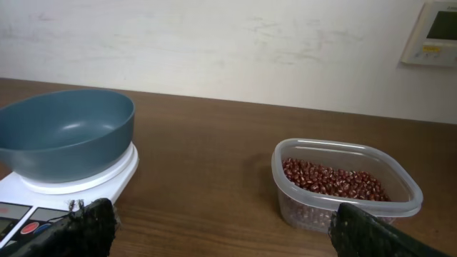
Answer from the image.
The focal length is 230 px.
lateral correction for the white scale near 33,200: Left
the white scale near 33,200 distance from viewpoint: 27.3 centimetres
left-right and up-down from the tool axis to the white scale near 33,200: 23.0 centimetres to the left, 12.1 centimetres down
